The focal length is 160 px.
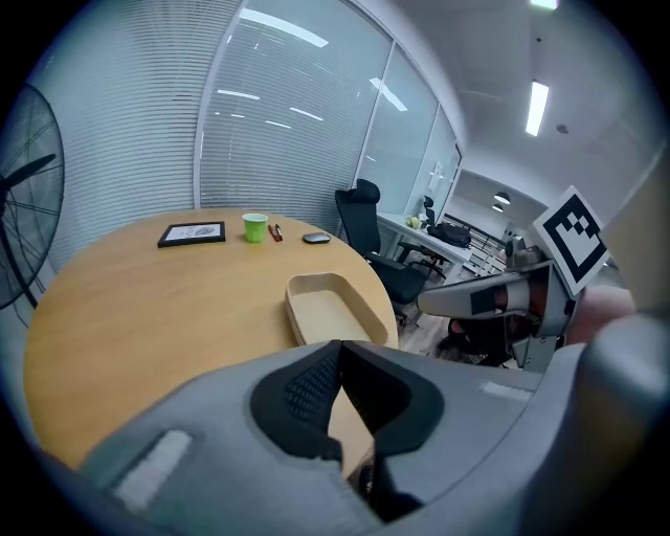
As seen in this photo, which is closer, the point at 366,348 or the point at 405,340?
the point at 366,348

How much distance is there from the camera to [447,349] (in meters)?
1.196

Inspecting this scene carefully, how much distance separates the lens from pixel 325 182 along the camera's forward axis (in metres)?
1.084

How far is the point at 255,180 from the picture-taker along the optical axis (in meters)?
0.798

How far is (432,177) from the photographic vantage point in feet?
6.843

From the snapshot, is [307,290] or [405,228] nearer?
[307,290]

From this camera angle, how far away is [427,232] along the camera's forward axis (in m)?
1.324

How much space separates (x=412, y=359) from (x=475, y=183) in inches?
180.73

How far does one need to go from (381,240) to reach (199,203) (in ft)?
5.934

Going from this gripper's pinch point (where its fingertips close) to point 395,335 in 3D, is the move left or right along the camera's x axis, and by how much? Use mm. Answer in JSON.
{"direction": "right", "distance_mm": 105}

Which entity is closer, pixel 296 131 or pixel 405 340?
pixel 296 131

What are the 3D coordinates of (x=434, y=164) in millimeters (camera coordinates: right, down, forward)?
(1485, -1521, 1937)

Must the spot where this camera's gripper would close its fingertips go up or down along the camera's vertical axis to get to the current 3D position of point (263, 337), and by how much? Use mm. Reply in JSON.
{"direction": "down", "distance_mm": 59}

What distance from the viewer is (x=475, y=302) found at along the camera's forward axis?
109 millimetres

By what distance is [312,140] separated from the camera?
85.1 centimetres

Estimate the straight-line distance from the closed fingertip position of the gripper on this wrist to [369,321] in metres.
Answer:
0.152

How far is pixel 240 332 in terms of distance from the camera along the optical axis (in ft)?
0.698

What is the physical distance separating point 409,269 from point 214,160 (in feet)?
4.941

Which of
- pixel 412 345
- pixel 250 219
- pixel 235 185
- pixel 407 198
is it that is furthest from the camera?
pixel 407 198

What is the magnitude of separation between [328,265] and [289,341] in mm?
259

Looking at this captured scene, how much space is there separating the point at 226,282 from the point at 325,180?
103.0cm

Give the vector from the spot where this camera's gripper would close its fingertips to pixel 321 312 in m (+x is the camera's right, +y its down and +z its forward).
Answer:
(-0.034, 0.029, 0.156)

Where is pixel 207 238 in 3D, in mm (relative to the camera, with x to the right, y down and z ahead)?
(-381, -79, 387)

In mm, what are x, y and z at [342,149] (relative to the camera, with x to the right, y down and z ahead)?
(42, -848, 1005)

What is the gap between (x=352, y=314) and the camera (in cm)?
27.6

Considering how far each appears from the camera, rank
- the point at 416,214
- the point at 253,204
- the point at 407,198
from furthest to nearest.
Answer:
the point at 416,214
the point at 407,198
the point at 253,204

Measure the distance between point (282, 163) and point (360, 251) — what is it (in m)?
0.804
